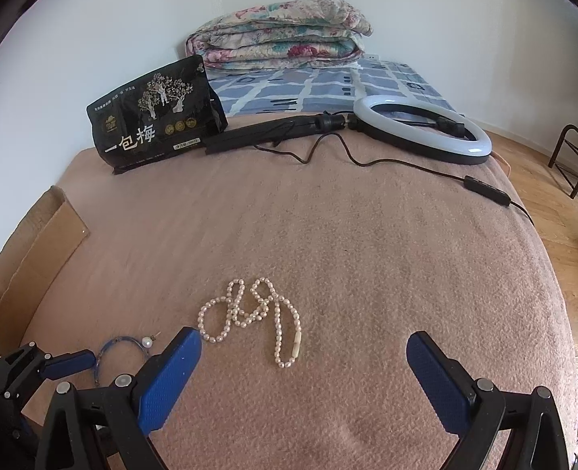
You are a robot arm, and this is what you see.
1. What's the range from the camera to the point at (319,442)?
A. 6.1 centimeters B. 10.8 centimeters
B.
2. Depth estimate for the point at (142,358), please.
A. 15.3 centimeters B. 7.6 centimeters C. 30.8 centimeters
A.
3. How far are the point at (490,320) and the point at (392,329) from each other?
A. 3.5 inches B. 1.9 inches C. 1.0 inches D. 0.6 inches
A.
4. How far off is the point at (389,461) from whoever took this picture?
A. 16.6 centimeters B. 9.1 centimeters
B.
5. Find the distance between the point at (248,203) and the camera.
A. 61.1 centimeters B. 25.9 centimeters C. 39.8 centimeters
B.
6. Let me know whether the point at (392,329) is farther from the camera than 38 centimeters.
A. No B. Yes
A.
